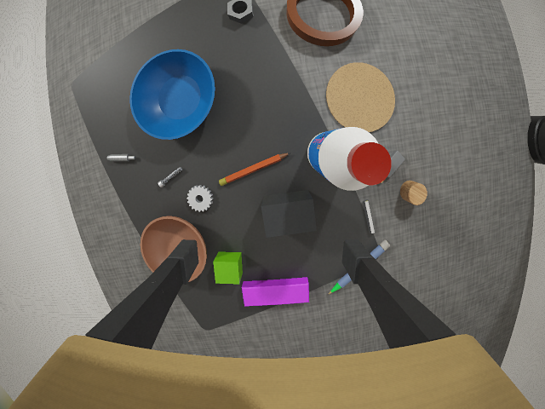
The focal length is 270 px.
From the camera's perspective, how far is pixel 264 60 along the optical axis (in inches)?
12.69

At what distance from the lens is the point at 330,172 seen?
224 millimetres

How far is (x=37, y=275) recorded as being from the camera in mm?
1337

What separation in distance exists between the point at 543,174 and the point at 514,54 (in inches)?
58.47

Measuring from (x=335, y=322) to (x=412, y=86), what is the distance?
14.82 inches

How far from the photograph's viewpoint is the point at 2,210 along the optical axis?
48.89 inches

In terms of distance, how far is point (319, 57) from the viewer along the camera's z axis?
0.320 meters

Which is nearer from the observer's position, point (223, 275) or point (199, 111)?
point (199, 111)

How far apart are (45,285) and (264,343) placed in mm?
1814

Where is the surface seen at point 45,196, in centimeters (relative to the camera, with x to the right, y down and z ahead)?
(-131.6, -4.7, 120.6)

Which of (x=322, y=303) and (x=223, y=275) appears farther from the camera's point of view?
(x=322, y=303)

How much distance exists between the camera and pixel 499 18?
0.280 m

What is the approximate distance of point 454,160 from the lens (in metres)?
0.343

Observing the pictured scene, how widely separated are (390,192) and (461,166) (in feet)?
0.423

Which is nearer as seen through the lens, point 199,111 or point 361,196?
point 199,111

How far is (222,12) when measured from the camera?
0.307 metres

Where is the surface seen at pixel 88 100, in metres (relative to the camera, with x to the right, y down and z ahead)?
(-0.284, -0.161, 0.336)
